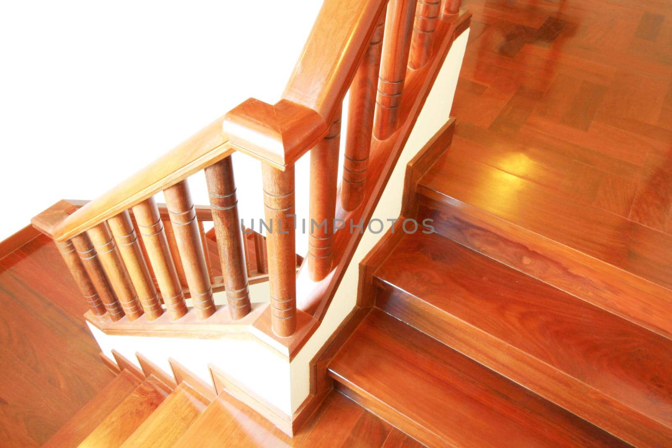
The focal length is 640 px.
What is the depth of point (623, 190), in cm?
227.9
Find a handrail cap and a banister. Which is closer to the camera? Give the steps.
Handrail cap: at (274, 130), depth ≈ 125.7 cm
Banister: at (149, 180), depth ≈ 159.5 cm
Compare the depths: 125.7 < 159.5
Closer: handrail cap
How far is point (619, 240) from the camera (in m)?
2.09
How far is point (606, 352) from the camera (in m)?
1.95
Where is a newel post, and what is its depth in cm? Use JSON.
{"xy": [280, 247], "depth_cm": 152.6}
